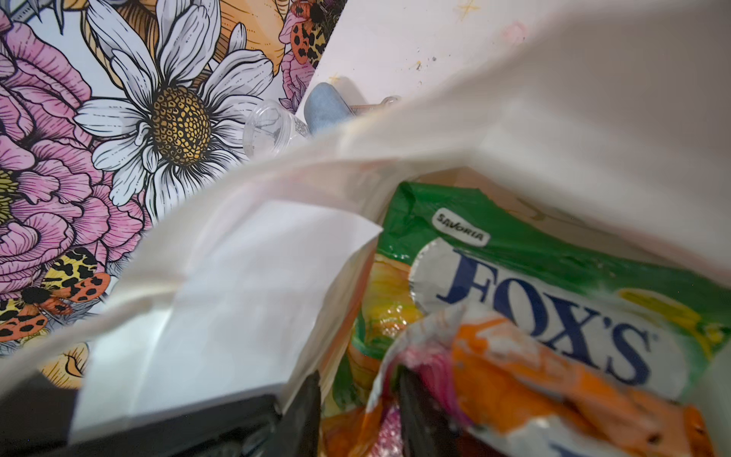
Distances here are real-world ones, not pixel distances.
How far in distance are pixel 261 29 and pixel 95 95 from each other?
0.748ft

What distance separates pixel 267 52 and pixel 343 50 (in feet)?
0.397

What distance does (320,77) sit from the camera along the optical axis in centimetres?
41.9

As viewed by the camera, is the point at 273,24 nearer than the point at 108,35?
No

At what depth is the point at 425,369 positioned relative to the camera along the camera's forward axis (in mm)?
89

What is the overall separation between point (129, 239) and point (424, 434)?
1.661ft

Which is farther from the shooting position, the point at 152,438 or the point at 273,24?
the point at 273,24

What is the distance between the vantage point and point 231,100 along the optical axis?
40.3 centimetres

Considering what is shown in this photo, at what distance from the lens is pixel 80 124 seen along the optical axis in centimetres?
30.3

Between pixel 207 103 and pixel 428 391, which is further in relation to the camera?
pixel 207 103

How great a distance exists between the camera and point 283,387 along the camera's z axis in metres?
0.086

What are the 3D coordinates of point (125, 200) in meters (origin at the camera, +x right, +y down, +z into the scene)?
(-0.339, -0.057, 0.372)

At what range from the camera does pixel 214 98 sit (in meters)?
0.386

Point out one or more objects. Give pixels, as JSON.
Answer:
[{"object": "orange-and-white packet", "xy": [534, 376]}, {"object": "green packet", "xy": [554, 277]}]

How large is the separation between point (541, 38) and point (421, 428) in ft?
1.182

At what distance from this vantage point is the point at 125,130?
333 millimetres

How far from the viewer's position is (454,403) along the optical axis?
0.083 m

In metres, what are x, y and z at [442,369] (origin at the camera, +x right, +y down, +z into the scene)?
(0.028, 0.040, 0.086)
